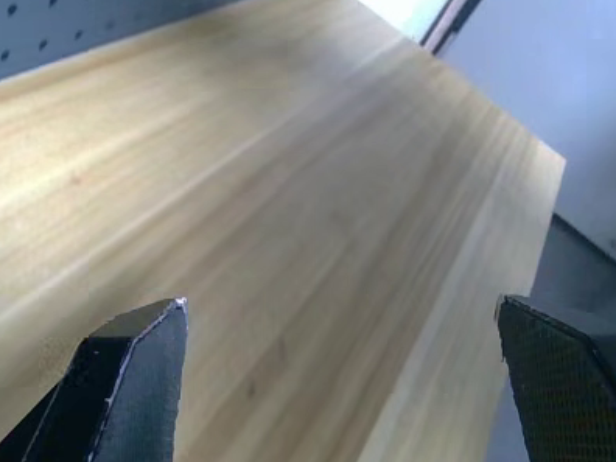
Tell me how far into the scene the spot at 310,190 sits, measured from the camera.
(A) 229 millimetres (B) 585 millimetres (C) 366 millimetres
C
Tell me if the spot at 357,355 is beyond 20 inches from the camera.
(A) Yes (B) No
B
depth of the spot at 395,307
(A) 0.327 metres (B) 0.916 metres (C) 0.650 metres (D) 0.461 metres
A
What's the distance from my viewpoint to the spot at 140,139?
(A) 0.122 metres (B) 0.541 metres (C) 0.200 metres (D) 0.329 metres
D
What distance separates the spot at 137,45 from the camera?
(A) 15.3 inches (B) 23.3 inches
A
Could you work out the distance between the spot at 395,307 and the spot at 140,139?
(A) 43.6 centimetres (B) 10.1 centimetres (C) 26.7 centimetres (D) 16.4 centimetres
D
